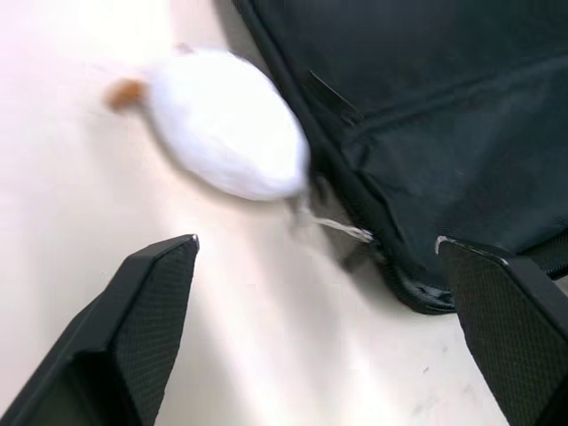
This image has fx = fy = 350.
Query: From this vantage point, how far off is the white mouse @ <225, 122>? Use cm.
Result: Roughly 16.5 centimetres.
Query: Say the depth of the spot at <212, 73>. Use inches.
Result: Its depth is about 6.8 inches.
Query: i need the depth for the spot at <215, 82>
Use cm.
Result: It's roughly 17.1 centimetres from the lens.
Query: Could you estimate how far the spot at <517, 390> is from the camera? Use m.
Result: Somewhere near 0.067 metres.
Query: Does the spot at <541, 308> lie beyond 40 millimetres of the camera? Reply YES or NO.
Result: YES
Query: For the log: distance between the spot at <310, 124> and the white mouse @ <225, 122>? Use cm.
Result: That's roughly 4.0 centimetres.
